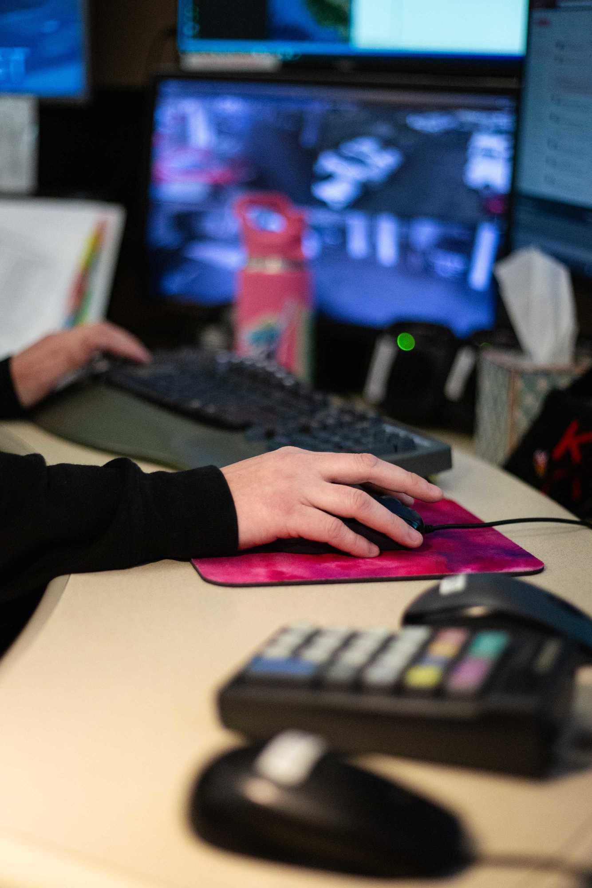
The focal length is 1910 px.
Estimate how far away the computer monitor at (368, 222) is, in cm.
196.5
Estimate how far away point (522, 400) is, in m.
1.653
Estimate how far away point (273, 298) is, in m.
1.894
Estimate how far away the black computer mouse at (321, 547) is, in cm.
134.4
